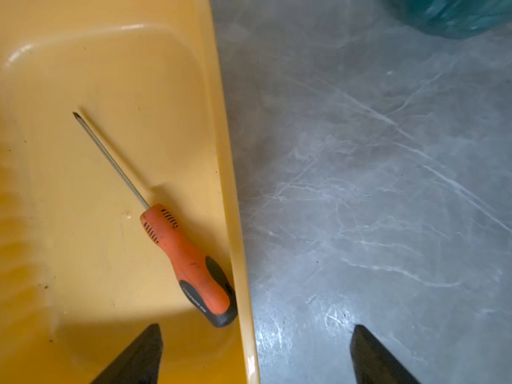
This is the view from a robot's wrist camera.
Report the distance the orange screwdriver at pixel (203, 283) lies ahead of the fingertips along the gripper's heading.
Projected onto the approach axis, the distance from the fingertips to the orange screwdriver at pixel (203, 283) comes to 5.0 centimeters.
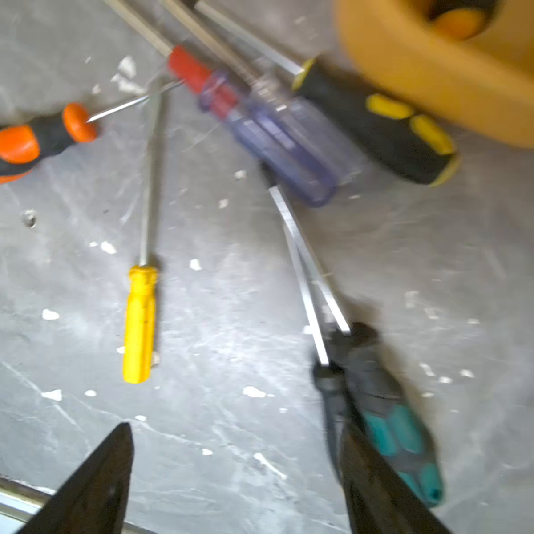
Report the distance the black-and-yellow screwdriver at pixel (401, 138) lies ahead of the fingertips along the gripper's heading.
Projected onto the approach axis, the distance from the fingertips to the black-and-yellow screwdriver at pixel (401, 138) comes to 8.8 centimeters.
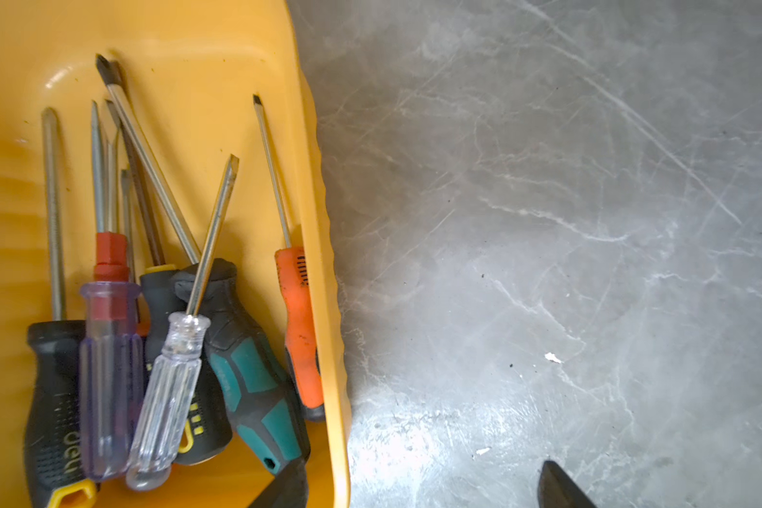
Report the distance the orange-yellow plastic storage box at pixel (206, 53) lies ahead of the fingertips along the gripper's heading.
Projected onto the approach axis, the distance from the fingertips to the orange-yellow plastic storage box at pixel (206, 53) comes to 13.7 centimeters.
